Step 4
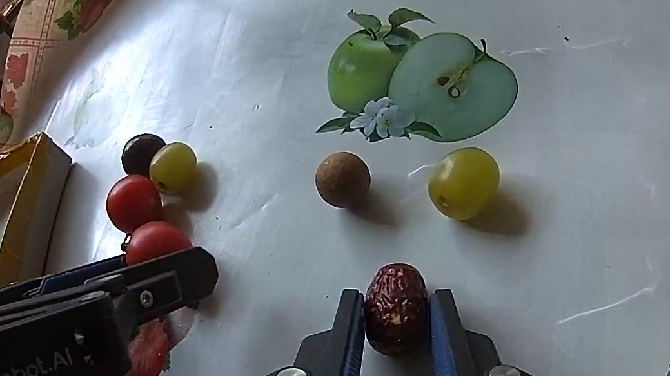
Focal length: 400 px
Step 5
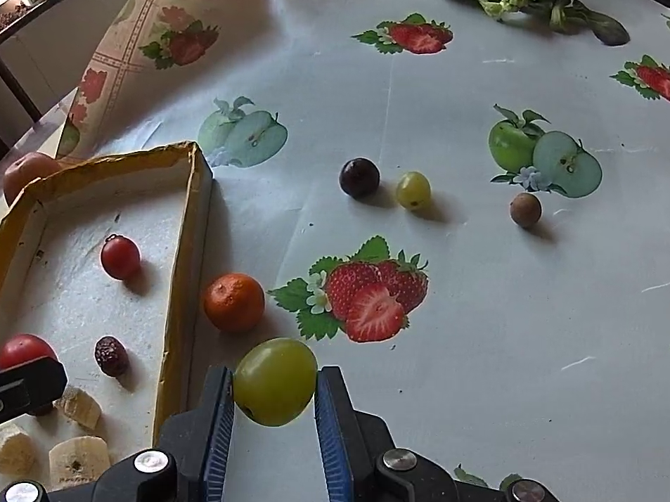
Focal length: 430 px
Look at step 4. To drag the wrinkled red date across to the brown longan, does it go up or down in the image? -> up
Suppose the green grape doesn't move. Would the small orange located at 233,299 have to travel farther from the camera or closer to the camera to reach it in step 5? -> closer
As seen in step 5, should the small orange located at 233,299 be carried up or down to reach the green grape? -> down
